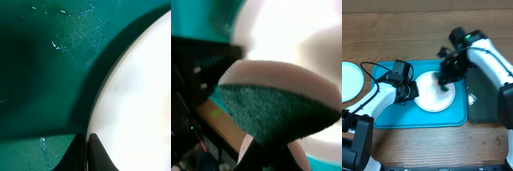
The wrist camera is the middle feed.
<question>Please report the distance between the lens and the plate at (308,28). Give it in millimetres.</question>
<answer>141 millimetres.</answer>
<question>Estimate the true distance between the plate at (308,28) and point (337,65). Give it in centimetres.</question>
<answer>It's about 4.3 centimetres.</answer>
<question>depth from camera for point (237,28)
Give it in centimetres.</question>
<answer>About 20.0 centimetres from the camera.</answer>
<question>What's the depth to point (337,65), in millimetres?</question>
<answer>About 136 millimetres.</answer>
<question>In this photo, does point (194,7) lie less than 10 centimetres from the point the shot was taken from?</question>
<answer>No.</answer>
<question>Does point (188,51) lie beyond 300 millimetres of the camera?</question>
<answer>No.</answer>
